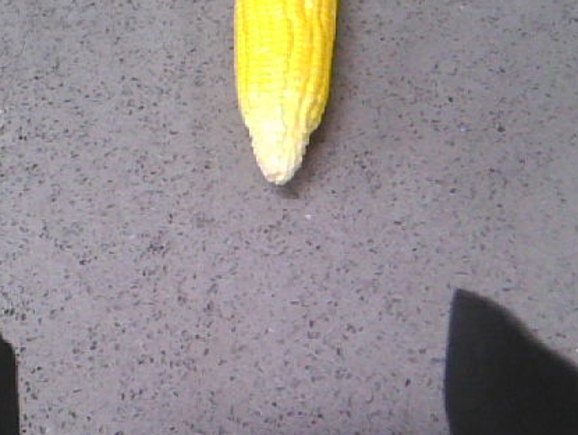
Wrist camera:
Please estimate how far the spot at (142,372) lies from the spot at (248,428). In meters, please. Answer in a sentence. It's about 0.045 m.
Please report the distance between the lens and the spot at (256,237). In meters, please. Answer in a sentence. Its depth is about 0.296 m.
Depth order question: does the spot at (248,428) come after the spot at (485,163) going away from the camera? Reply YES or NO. NO.
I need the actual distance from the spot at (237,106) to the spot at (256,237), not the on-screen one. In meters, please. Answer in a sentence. That's roughly 0.073 m.
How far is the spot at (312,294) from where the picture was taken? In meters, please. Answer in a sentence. The camera is 0.284 m from the spot at (312,294).
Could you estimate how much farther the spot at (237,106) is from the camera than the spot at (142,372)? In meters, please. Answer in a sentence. It's 0.067 m farther away.
